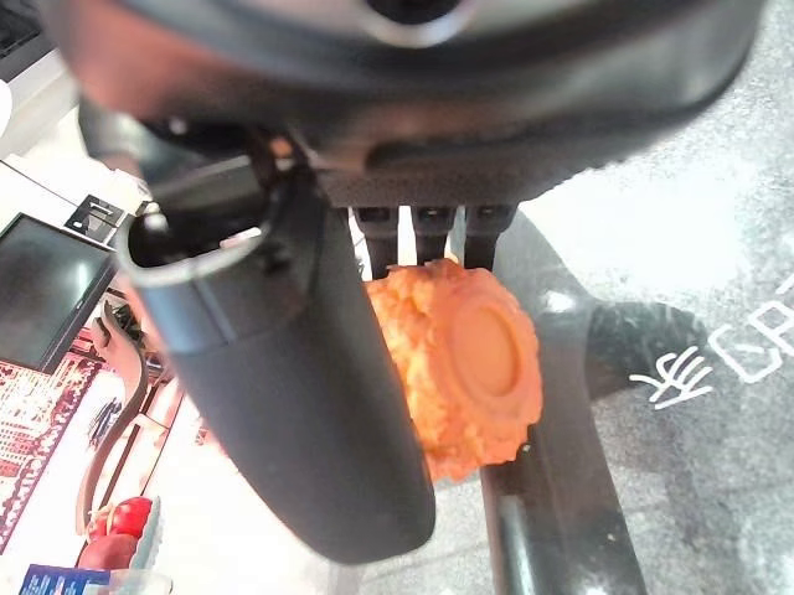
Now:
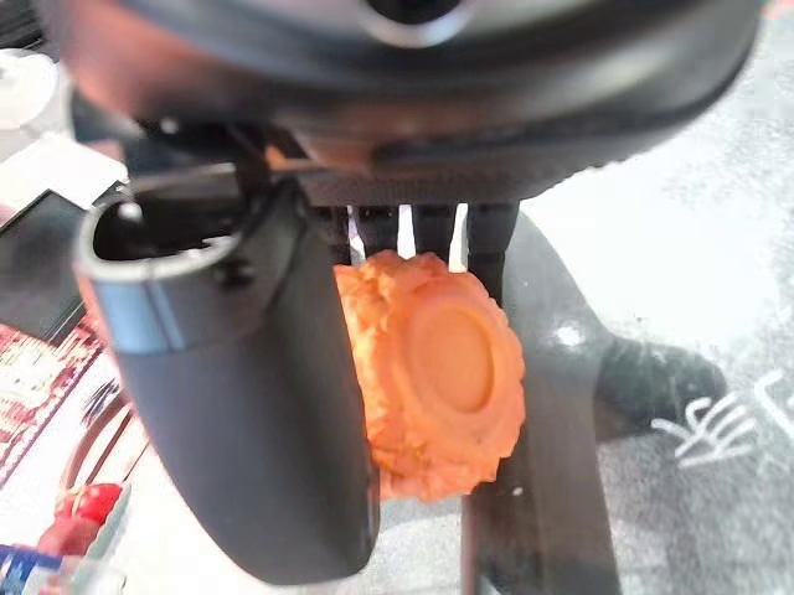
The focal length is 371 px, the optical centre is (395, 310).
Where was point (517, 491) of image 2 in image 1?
[525, 451]
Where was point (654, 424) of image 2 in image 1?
[632, 378]
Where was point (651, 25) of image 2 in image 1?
on the gripper
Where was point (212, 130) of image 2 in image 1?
on the gripper
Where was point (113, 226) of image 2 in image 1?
on the gripper
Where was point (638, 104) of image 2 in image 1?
on the gripper
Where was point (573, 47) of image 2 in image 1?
on the gripper
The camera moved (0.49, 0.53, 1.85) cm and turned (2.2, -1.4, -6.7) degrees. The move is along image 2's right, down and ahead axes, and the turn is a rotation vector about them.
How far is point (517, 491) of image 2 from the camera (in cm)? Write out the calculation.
Same point in image 1: (525, 451)
Lens distortion: small
Corrected for the turn = (525, 451) rotated by (-2.2, 1.4, 6.7) degrees = (519, 484)
Shift in y = 484 − 491 = -7 px, too small to triangulate
Depth ≈ 13.2 cm
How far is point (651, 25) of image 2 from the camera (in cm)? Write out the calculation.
Same point in image 1: it moves with the camera, so can't triangulate
Depth ≈ 4.2 cm
